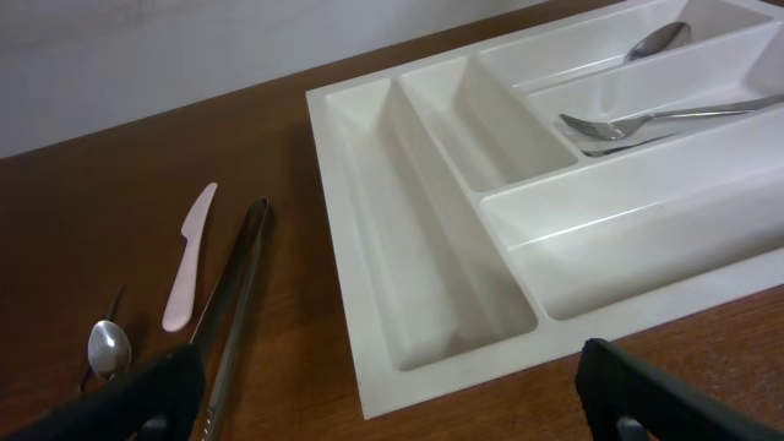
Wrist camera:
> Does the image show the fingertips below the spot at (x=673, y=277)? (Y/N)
Y.
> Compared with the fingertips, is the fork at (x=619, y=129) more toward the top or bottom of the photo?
Top.
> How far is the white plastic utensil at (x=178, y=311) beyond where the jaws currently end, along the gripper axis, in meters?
0.165
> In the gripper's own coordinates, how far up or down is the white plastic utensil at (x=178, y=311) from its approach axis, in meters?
down: 0.119
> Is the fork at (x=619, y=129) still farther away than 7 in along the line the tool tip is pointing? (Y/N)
Y.
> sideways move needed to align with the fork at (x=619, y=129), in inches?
right: 7.8
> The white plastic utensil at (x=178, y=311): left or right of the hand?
left
